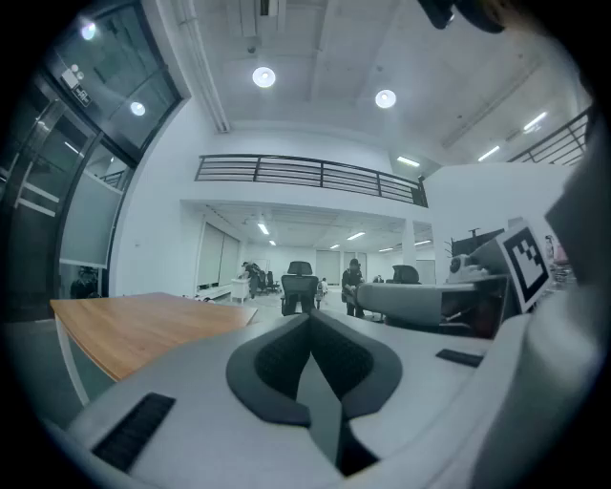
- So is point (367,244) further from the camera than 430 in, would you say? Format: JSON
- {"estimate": false}
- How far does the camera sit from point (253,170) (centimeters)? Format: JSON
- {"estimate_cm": 288.7}
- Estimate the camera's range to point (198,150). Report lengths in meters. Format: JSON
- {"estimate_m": 2.570}
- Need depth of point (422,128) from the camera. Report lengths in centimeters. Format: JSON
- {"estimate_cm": 255.0}
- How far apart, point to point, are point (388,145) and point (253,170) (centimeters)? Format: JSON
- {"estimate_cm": 374.1}
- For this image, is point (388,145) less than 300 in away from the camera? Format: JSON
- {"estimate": true}
